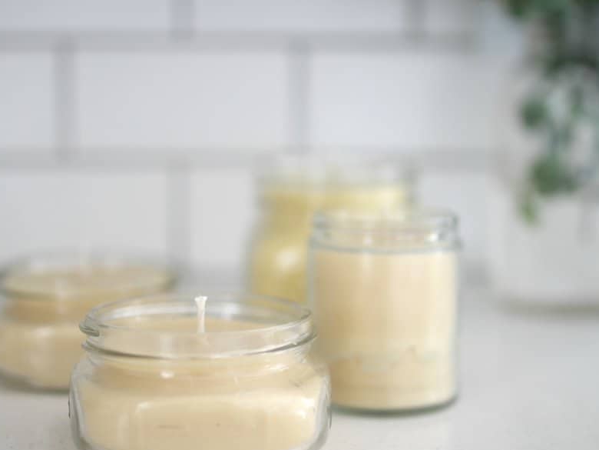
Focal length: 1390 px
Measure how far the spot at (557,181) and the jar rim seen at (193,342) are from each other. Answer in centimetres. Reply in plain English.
Measured point to point, the spot at (557,181) and the jar rim seen at (193,342) are 31.0 centimetres apart.
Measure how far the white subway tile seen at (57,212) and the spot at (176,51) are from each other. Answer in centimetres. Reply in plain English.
Measured point to point, the white subway tile seen at (57,212) and the spot at (176,51) are 13.2 centimetres apart.
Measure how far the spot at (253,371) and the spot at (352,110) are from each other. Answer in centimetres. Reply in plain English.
Measured point to point, the spot at (253,371) and the spot at (352,110) are 37.4 centimetres apart.
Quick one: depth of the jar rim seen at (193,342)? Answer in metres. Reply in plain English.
In camera coordinates, the jar rim seen at (193,342) has a depth of 0.566 metres.
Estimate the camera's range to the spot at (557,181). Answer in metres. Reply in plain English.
The spot at (557,181) lies at roughly 0.795 metres from the camera.
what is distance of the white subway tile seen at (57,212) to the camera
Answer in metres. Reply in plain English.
Relative to the camera, the white subway tile seen at (57,212) sits at a depth of 0.922 metres.
